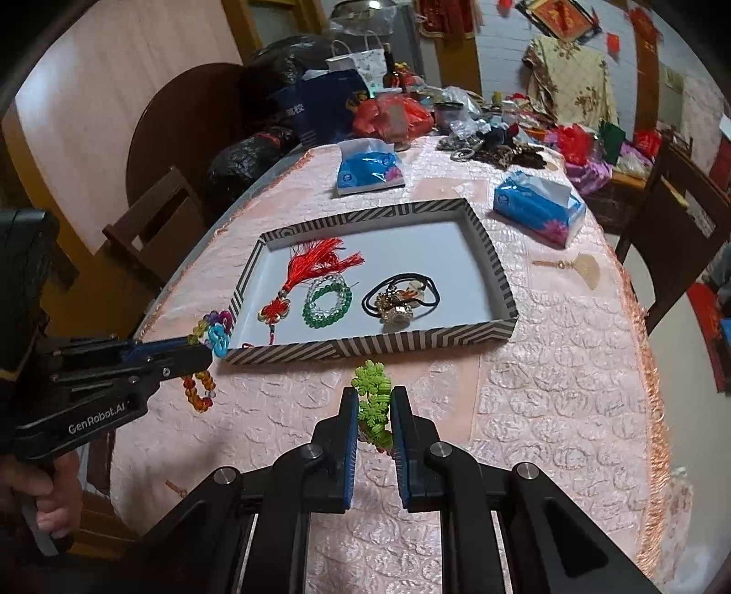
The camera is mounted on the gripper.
What's the distance to the point at column 372, row 182 from the camera position in cm? roughly 49.3 cm
What's the distance to the point at column 508, row 196 from the camera position in cm? roughly 35.2 cm
What's the distance to the point at column 444, row 463 from the camera position in cm? roughly 7.2 cm
What's the distance to the point at column 288, row 221 from the camera position in cm? roughly 50.1 cm
